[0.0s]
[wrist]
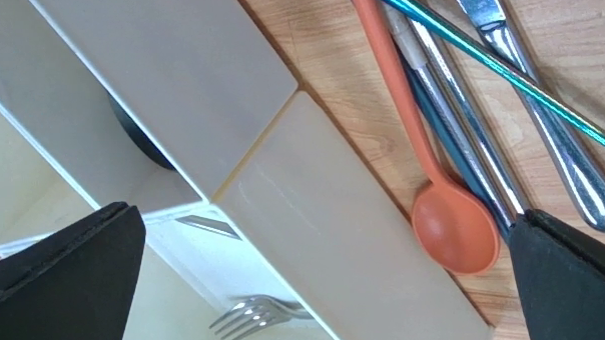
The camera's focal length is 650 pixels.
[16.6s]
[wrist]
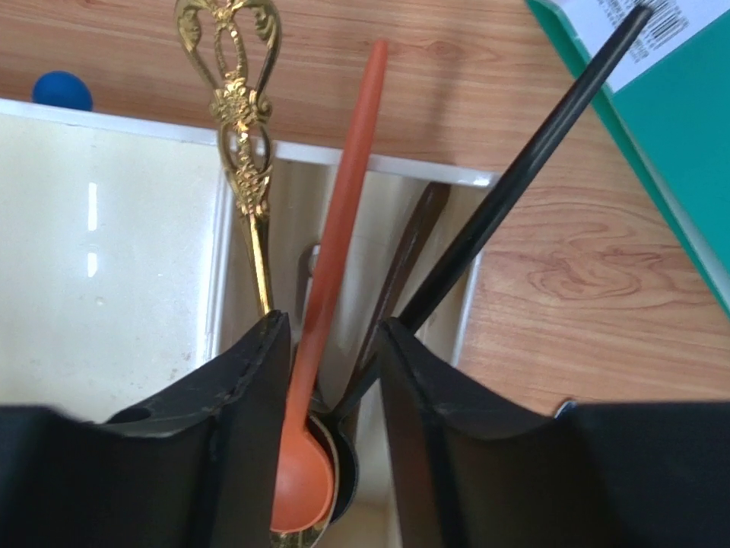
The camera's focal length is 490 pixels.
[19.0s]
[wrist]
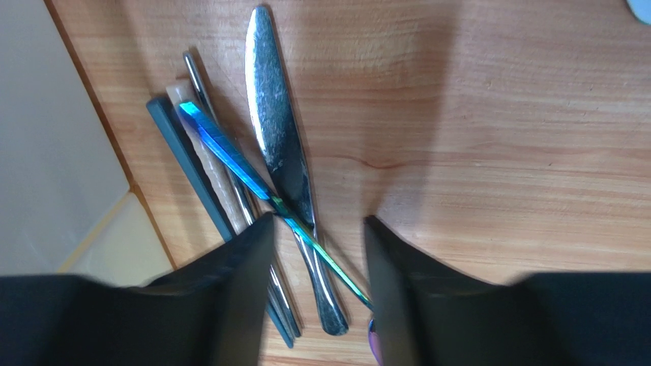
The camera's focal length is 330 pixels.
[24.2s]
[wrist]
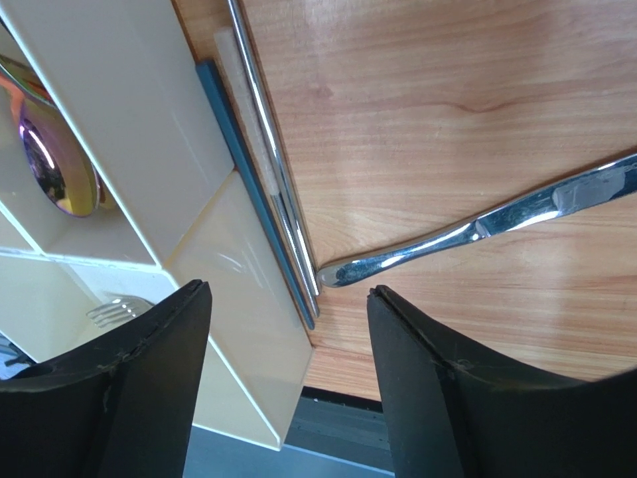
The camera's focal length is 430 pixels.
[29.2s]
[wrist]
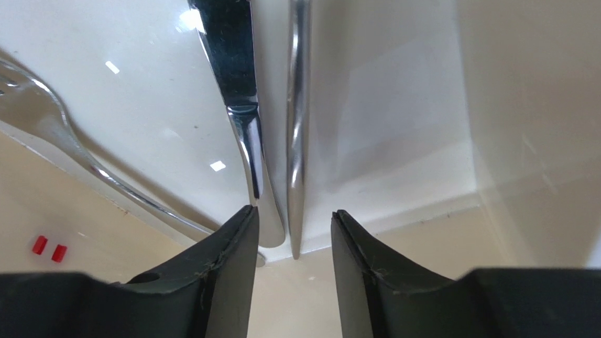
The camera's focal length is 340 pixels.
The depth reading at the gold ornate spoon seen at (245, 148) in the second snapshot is 12.7 cm.
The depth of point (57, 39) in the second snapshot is 19.7 cm.
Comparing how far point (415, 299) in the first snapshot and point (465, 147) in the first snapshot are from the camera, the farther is point (415, 299) in the first snapshot.
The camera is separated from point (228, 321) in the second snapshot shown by 21.8 cm.
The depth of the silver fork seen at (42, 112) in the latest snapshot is 11.4 cm.
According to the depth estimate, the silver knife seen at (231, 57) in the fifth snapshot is 10.2 cm from the camera.
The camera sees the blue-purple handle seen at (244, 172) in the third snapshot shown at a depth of 13.5 cm.
